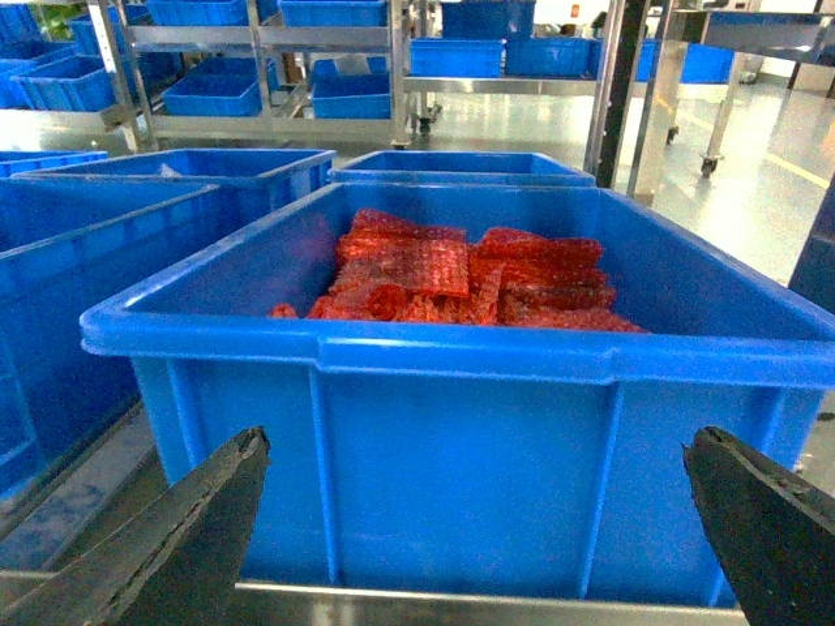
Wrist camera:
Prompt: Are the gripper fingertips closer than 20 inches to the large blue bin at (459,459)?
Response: Yes.

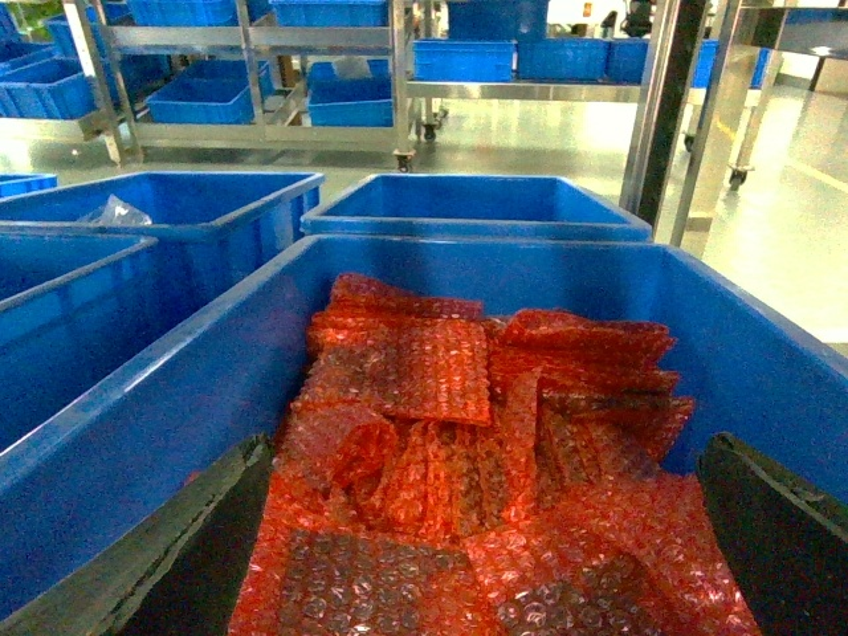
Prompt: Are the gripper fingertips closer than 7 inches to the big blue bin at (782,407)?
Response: No.

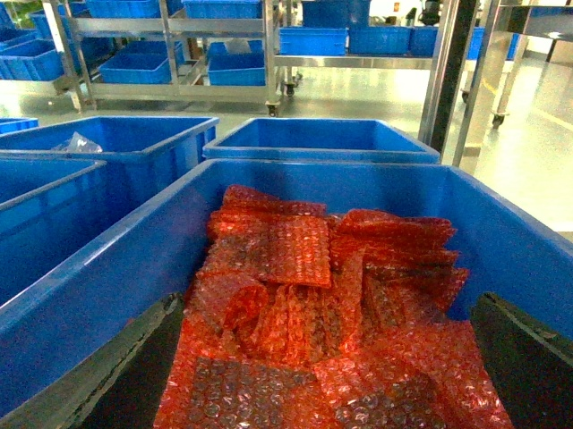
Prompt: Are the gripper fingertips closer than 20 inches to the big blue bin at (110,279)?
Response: Yes.

